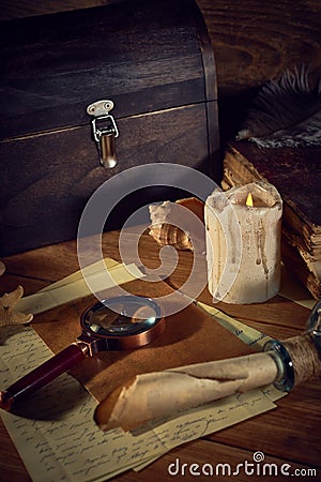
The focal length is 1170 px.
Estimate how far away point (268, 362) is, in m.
0.85
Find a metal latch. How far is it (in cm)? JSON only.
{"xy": [104, 131], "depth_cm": 107.2}
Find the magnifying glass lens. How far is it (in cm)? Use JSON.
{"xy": [122, 317], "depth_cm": 94.1}
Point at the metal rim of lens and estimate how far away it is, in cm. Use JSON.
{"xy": [124, 301], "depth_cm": 95.8}
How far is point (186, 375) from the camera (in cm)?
81.5
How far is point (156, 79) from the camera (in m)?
1.08
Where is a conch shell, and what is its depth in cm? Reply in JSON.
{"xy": [168, 226], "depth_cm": 106.0}
